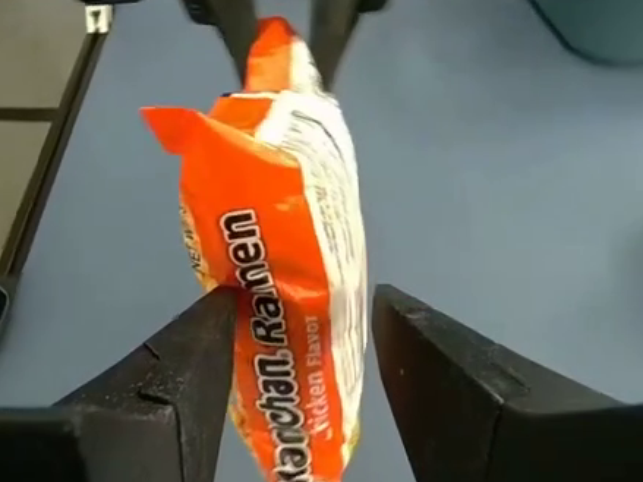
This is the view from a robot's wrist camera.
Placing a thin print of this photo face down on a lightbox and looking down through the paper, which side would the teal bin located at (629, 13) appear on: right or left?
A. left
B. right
A. left

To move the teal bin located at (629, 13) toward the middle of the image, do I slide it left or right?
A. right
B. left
B. left

